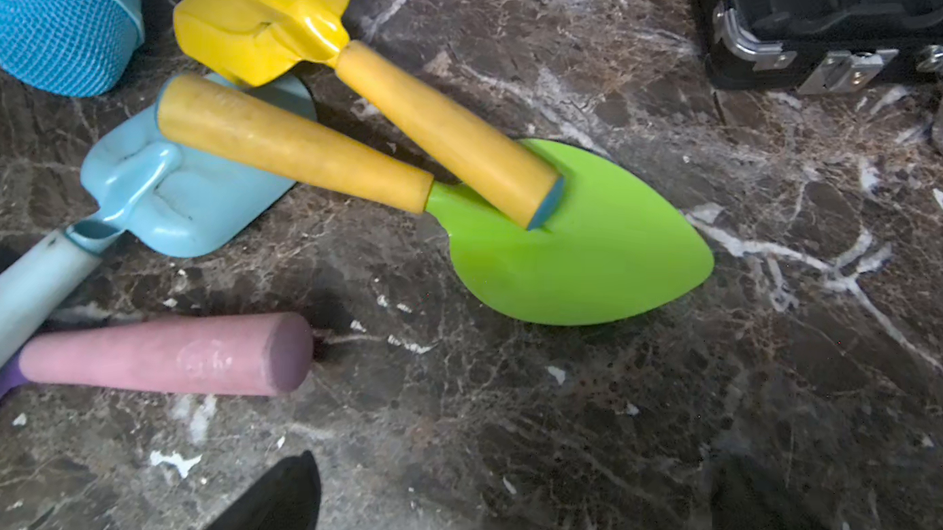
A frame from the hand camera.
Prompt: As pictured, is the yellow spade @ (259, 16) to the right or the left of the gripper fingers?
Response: Left.

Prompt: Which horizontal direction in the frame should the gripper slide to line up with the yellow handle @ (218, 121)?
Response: Left.

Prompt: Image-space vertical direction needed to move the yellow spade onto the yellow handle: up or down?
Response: Down.

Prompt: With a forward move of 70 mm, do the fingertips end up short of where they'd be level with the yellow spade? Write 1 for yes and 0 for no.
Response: 1

